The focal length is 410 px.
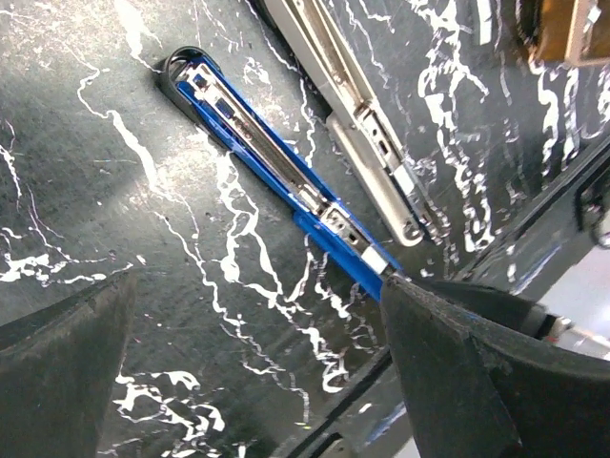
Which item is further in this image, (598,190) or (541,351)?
(598,190)

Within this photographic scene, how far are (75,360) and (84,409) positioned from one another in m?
0.015

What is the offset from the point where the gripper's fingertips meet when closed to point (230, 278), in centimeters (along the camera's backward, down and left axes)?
(-14.3, 1.6, 3.6)

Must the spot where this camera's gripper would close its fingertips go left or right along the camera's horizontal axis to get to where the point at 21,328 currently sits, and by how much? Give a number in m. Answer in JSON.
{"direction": "left", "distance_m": 0.046}

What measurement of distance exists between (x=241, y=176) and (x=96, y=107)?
3.87 inches

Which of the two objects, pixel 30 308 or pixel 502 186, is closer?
pixel 30 308

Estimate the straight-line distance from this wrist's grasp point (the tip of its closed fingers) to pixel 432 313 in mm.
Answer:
63

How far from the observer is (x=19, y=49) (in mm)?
186

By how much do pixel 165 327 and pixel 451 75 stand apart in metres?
0.306

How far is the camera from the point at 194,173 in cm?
25.5

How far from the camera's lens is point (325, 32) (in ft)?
0.853

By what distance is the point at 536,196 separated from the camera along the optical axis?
0.495m

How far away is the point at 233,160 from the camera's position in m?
0.268

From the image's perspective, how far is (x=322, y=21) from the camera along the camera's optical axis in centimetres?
25.7

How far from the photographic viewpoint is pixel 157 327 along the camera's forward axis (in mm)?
269

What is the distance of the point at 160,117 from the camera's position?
0.233 m

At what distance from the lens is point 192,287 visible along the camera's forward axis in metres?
0.276

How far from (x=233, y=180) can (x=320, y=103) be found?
0.277 feet

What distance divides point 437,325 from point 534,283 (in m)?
0.517

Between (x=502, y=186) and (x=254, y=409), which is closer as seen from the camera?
(x=254, y=409)

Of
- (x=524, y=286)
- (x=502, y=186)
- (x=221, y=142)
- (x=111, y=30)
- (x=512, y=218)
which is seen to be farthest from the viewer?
(x=524, y=286)

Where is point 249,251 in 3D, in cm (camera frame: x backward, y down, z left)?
(-29.4, 1.6, 4.1)

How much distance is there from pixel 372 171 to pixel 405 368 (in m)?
0.217

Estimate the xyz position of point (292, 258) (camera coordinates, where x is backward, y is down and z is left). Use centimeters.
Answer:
(-31.8, 2.2, 1.1)

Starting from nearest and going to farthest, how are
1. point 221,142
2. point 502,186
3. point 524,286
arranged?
point 221,142
point 502,186
point 524,286

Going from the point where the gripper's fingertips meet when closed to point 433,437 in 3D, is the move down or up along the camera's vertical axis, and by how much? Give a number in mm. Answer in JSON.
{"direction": "down", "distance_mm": 35}

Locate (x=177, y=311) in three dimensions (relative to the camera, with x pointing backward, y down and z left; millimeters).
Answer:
(-274, 57, 87)
